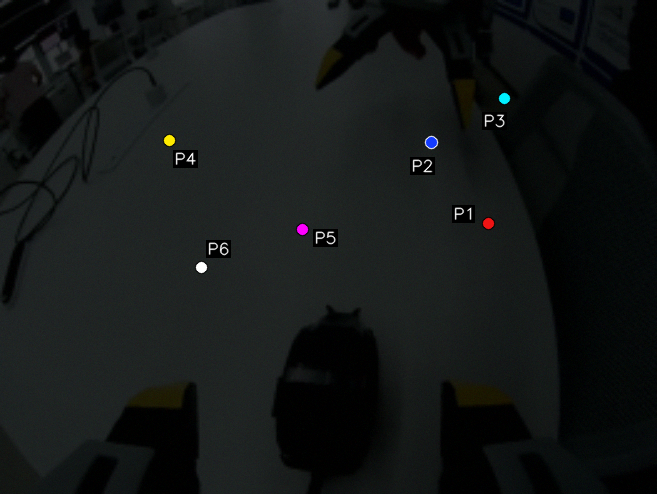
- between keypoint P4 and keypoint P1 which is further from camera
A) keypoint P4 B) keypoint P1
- A
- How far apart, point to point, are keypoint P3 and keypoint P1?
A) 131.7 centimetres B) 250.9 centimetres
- B
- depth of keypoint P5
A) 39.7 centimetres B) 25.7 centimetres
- B
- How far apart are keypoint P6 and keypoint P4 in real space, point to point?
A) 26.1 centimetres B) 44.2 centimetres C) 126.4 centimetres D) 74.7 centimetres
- A
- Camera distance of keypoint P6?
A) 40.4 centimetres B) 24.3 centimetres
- B
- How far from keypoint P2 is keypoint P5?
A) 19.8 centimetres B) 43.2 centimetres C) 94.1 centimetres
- A
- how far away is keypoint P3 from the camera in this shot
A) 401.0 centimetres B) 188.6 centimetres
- B
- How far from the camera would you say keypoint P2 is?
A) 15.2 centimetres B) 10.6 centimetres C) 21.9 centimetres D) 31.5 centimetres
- D
